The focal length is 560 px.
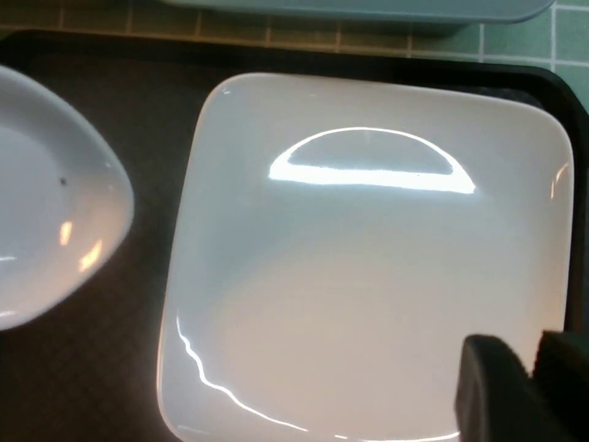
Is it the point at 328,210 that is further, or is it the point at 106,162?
the point at 328,210

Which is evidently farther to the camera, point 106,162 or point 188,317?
point 188,317

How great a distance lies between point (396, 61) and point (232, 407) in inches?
9.62

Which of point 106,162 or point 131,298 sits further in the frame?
point 131,298

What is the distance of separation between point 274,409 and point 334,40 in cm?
24.3

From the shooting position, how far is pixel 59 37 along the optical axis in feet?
1.256

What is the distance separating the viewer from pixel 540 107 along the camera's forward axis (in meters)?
0.362

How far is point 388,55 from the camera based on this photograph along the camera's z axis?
374 millimetres

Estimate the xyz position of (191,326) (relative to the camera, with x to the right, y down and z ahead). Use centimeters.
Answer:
(-6.4, 6.6, 34.9)

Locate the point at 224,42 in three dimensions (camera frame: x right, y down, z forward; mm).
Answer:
(-47, -120, 379)

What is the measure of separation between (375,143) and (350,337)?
0.125m

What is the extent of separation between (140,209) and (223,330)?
95 millimetres

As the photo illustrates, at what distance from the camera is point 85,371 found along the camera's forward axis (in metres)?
0.354

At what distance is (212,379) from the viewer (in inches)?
13.54

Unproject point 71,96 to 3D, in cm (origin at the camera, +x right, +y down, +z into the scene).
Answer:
(-14.7, -8.3, 37.8)

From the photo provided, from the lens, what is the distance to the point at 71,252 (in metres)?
0.294

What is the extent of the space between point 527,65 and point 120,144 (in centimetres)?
27.4

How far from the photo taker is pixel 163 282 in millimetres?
358

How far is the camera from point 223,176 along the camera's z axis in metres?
0.359

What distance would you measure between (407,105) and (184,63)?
15.0 centimetres

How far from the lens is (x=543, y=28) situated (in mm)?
372
